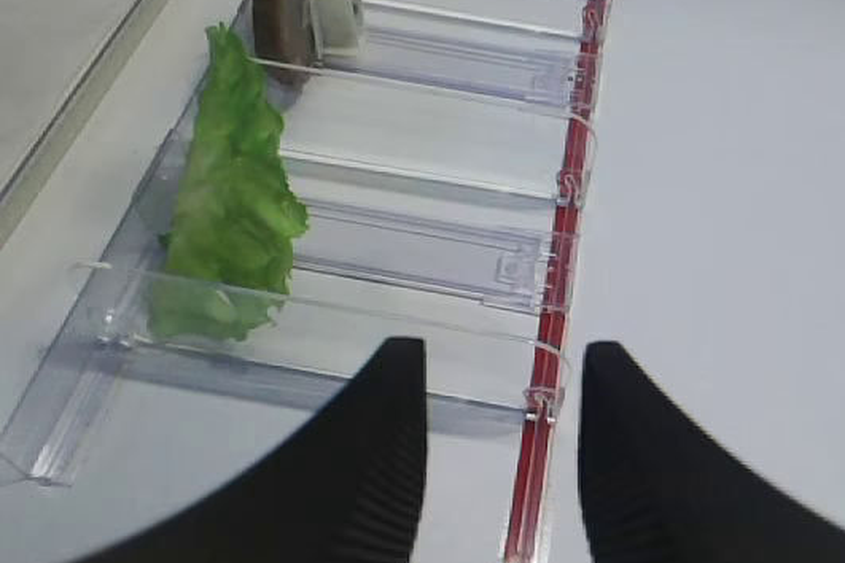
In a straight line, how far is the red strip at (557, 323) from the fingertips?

0.20 m

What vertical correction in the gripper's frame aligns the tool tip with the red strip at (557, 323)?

down: 0.09 m

